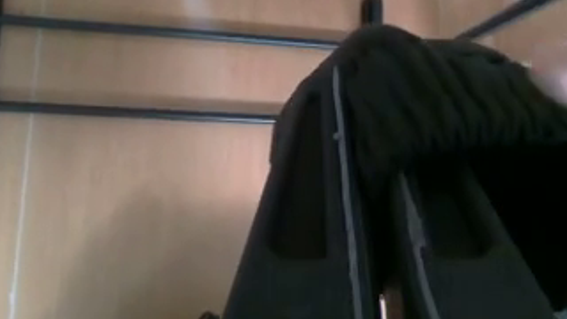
Q: Not the pixel distance, the real one: how far is the surface at <218, 59> from the surface at <160, 218>, in m?
A: 0.336
Q: what's the real distance the surface at <71, 121> to the surface at <247, 54>
(Unit: m)
A: 0.365
Q: What depth would a depth sensor at the camera report for the surface at <101, 279>, in m?
A: 1.099
Q: Need depth of the surface at <71, 121> from the camera. (Unit: m)
A: 1.112
Q: Give the 3D distance separating the surface at <101, 279> and the surface at <137, 151>. (Unit: m)
A: 0.242
